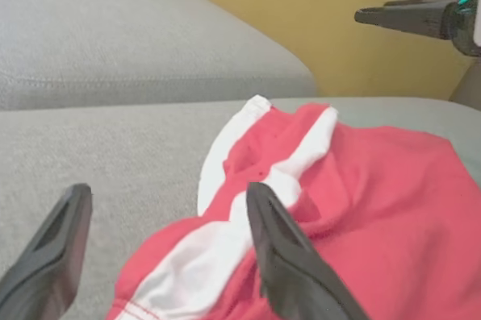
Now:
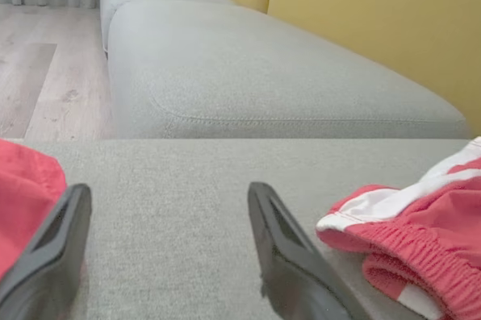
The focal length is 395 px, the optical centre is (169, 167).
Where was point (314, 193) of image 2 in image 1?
[158, 182]
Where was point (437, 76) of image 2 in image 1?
[288, 31]
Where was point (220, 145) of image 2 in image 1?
[51, 122]
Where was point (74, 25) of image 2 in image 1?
out of view
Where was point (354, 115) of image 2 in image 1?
[211, 73]
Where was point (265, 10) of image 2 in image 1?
out of view
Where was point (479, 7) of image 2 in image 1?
out of view
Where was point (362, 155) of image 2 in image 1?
[214, 126]
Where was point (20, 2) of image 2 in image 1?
out of view
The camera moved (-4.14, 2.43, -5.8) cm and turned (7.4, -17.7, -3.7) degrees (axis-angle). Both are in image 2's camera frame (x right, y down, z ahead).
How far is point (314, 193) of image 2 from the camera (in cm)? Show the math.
Same point in image 1: (158, 182)
Lens distortion: small
Corrected for the turn = (158, 182) rotated by (-7.4, 17.7, 3.7) degrees = (281, 239)
Disparity in y = 239 - 193 = 46 px
Pixels from centre = 239 - 167 = 72 px
Depth = (focal length * move down - pixels from centre * move ahead) / disparity = (395 * 2.43 - 72 * (-5.8)) / 46 = (959.85 - (-417.6)) / 46 = 1377.45 / 46 = 29.9 cm
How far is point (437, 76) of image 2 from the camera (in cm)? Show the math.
Same point in image 1: (288, 31)
Lens distortion: too large to triangulate
Depth ~ 76.4 cm
